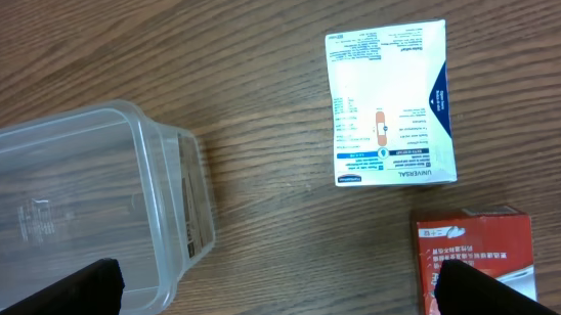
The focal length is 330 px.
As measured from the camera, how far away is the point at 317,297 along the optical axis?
27.8 cm

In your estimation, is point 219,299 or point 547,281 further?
point 219,299

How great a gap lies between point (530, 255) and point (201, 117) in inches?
10.50

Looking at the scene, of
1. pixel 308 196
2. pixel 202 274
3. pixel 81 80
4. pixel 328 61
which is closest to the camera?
pixel 328 61

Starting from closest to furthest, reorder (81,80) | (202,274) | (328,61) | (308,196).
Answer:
(328,61)
(308,196)
(202,274)
(81,80)

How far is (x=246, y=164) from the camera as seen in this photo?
28.9 centimetres

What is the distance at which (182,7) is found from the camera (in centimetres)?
29.9

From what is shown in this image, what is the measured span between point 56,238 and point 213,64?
0.774 feet

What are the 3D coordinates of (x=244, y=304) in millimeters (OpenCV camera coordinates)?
(-32, 129, 291)

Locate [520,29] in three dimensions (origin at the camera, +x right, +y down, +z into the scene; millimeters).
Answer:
(176, -94, 245)

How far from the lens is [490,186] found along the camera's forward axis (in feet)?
0.821

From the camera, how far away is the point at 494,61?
0.815 ft

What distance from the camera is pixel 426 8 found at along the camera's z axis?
10.14 inches

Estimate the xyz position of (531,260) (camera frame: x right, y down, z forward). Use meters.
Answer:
(0.164, 0.067, 0.217)

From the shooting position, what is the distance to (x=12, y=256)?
0.339 m

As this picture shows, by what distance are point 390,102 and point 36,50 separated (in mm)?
348

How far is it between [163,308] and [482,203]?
23.8 cm

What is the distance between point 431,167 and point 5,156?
0.405 metres

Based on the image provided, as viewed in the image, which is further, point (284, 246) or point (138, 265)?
point (138, 265)

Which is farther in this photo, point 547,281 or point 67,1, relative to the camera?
point 67,1

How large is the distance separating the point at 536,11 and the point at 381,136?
15.0cm

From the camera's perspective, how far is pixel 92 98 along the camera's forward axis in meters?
0.318

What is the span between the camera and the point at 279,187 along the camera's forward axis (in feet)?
0.928
